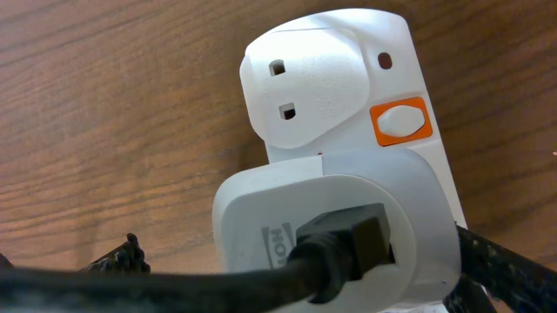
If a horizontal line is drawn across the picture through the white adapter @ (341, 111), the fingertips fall below it.
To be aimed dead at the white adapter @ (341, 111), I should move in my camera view up.
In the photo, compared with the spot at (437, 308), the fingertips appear higher.
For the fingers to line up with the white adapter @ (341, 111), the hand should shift 0.024 m right.
